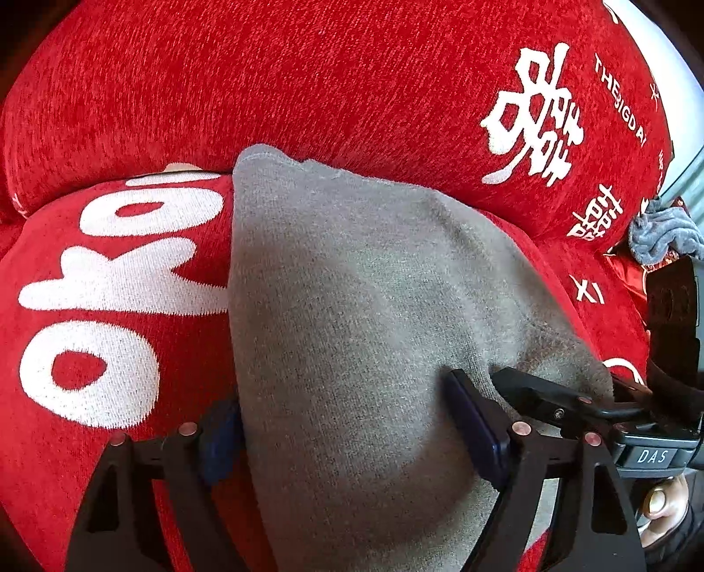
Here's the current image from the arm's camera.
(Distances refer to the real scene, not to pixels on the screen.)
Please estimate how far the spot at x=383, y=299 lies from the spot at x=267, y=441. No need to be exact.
0.07 m
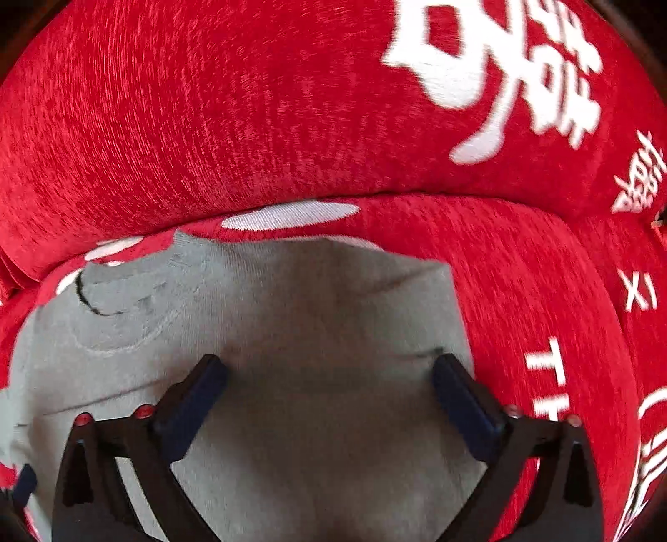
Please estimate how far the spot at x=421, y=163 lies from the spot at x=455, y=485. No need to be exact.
0.17 m
